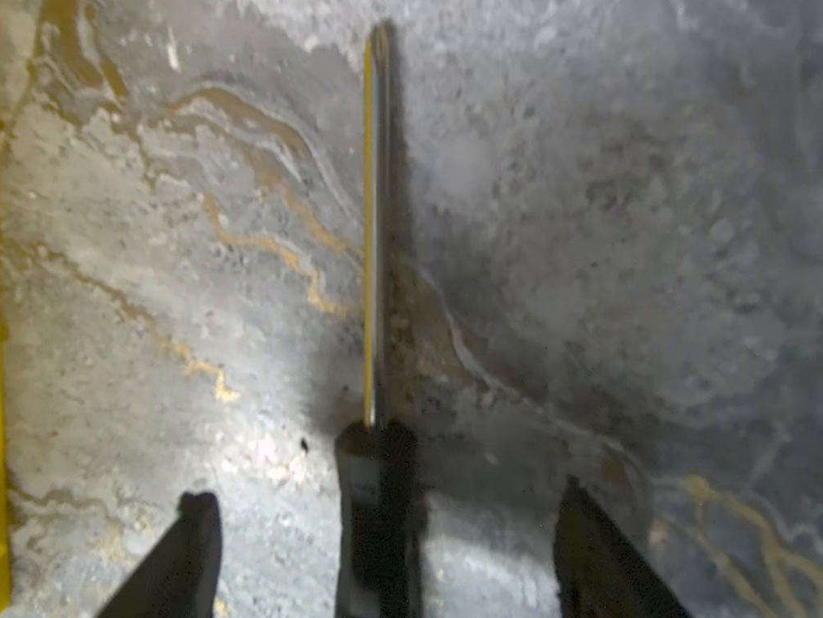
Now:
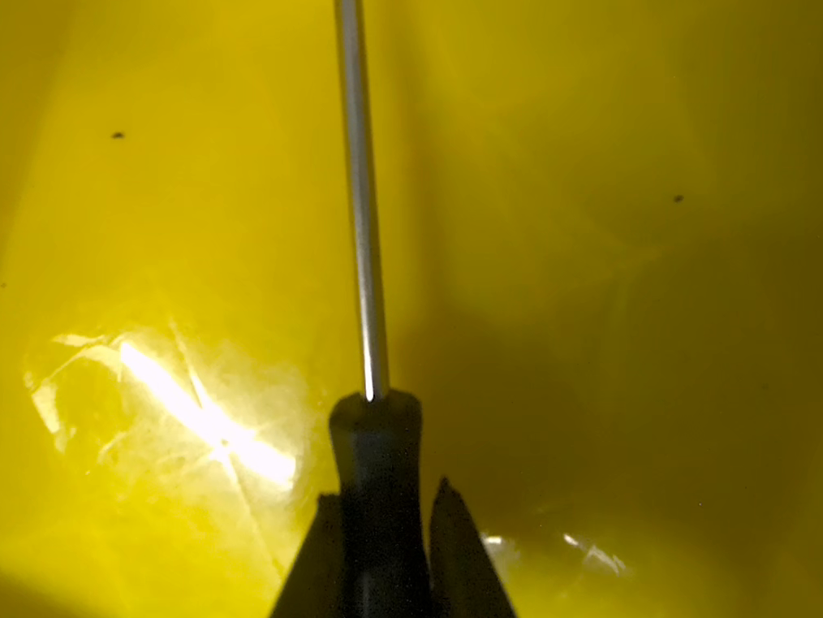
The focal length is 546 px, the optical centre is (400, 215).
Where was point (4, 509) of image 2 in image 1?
out of view
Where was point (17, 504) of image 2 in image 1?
out of view
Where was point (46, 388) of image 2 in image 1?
out of view
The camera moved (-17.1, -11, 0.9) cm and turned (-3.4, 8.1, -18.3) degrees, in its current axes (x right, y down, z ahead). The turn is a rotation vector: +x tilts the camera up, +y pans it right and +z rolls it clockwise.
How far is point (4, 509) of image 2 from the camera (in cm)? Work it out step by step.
Same point in image 1: out of view, so can't triangulate
Depth by eye: about 11.5 cm
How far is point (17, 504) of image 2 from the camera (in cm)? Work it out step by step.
Same point in image 1: out of view, so can't triangulate
Depth by eye: about 11.5 cm
